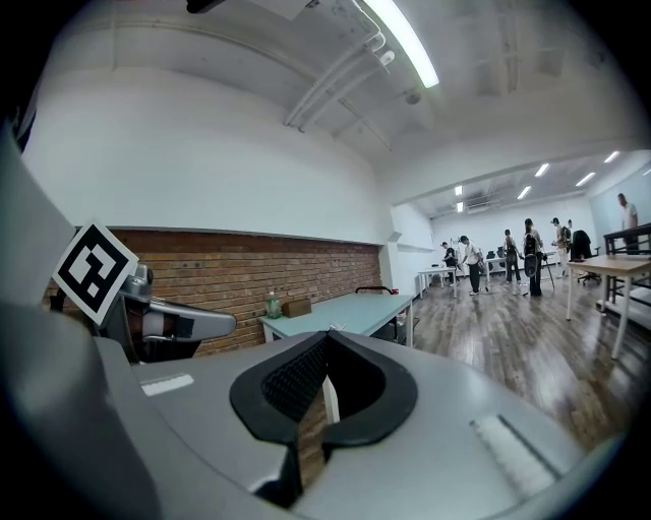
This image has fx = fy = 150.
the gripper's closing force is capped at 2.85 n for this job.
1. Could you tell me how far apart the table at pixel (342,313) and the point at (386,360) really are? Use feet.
3.6 feet
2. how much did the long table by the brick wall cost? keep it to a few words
can't tell from the photo
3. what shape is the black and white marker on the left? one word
square
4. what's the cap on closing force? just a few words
2.85 n
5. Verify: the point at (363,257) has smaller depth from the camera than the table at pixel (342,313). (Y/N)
N
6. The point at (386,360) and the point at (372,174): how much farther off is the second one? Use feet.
8.4 feet
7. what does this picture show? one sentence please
a fisheye view past a gripper into a big white room with a brick-covered lower wall, tables, a wood-look floor and several people in the background.
